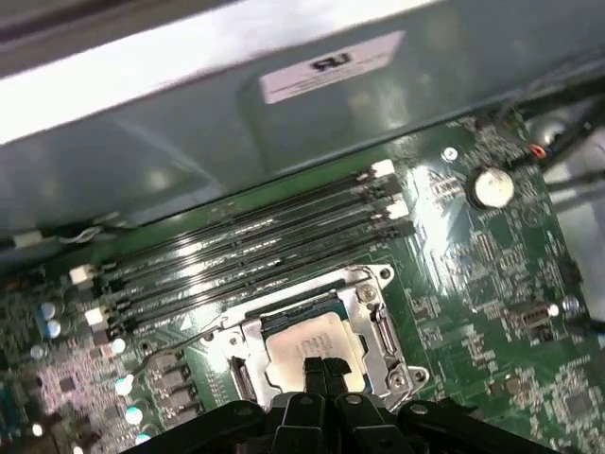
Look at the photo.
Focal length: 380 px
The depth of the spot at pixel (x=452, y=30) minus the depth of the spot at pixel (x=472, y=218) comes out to -11 centimetres.
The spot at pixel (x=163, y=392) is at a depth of 19 centimetres.
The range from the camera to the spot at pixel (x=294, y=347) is 18 centimetres.
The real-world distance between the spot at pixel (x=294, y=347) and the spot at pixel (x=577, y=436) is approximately 16 centimetres.
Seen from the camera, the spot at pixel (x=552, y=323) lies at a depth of 19 centimetres.
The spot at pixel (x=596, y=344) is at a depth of 20 centimetres.
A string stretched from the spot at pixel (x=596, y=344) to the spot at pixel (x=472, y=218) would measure 9 centimetres.
